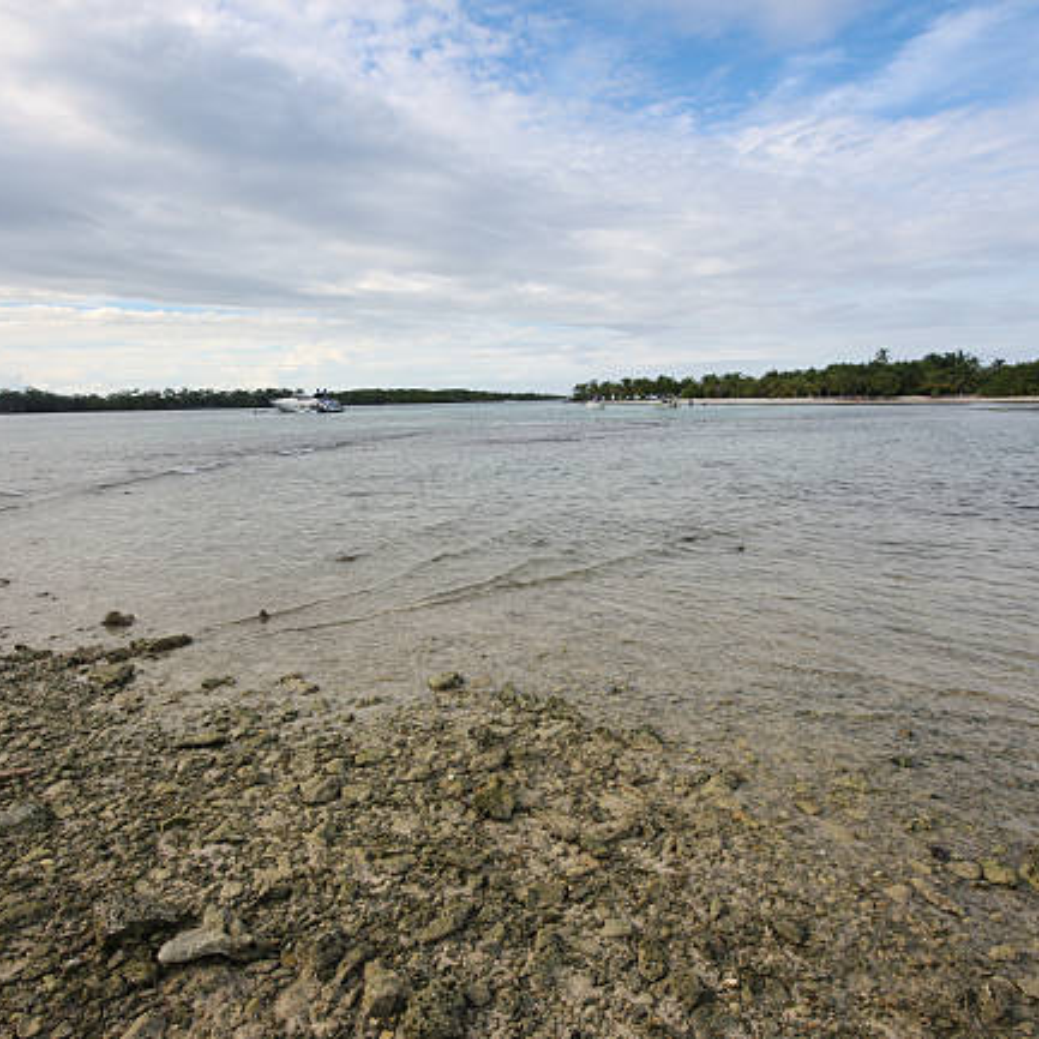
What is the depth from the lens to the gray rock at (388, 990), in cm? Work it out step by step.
Edges: (379, 961), (379, 1019)
True size across the line of sight ≈ 30.6 cm
Size in pixels = 1019 - 961 = 58 px
Focal length ≈ 710 px
Distance = focal length × true size / size in pixels = 710 × 30.6 / 58 = 374.6 cm
